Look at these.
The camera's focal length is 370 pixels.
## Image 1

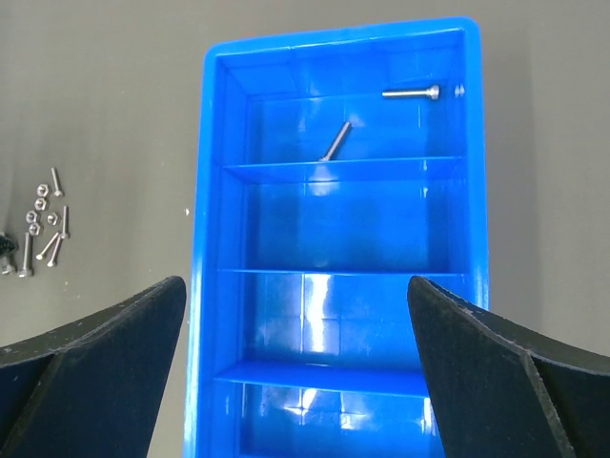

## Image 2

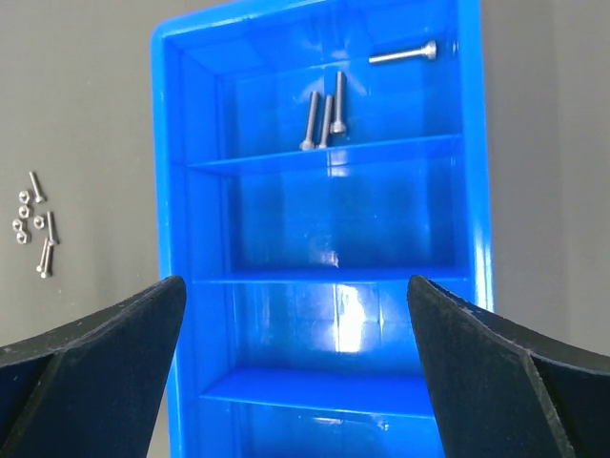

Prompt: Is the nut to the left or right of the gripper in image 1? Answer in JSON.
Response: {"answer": "left"}

